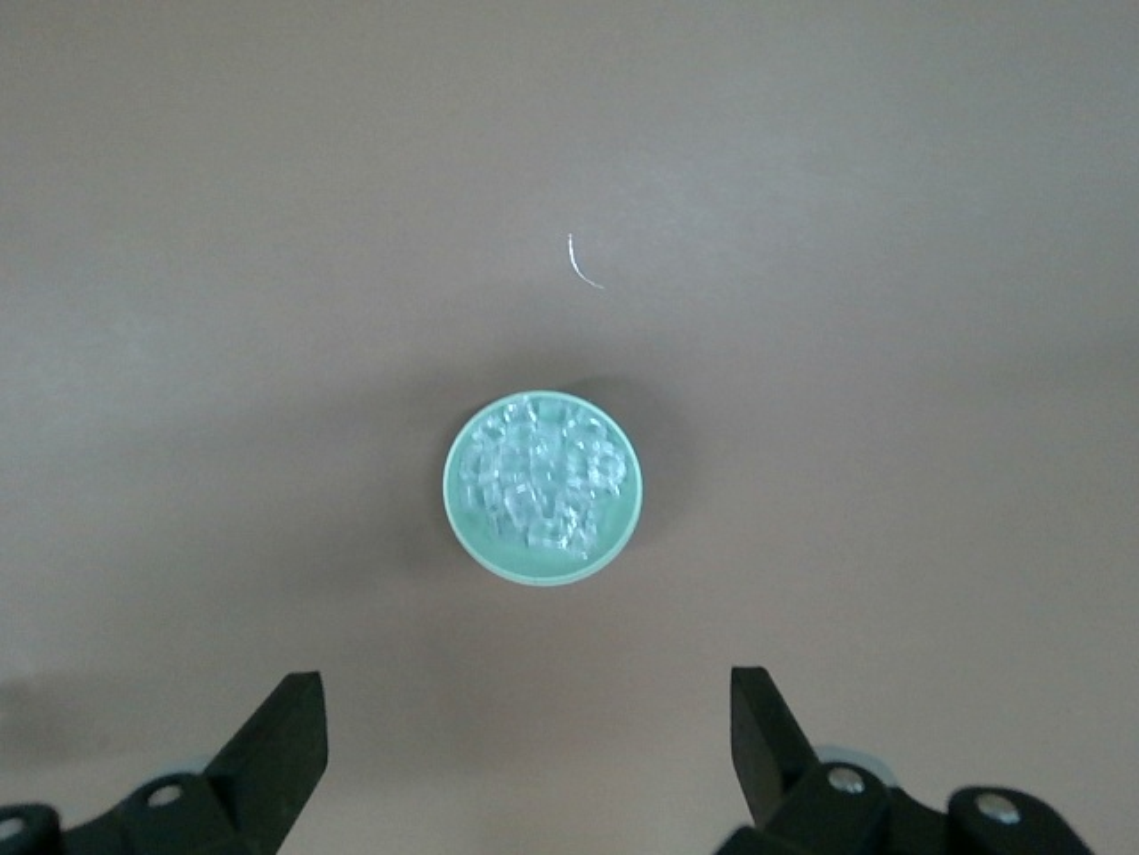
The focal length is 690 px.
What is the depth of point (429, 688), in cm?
55.1
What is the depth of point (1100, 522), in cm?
51.6
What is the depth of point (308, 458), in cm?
51.7
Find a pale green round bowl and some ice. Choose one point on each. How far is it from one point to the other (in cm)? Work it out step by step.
Pale green round bowl: at (461, 508), depth ~ 47.9 cm
Ice: at (543, 472), depth ~ 47.9 cm
Difference across the image ~ 6.2 cm
Depth difference = 47.9 - 47.9 = 0.0 cm
Distance = sqrt(difference across the image**2 + depth difference**2) = sqrt(6.2**2 + 0.0**2) = 6.2 cm
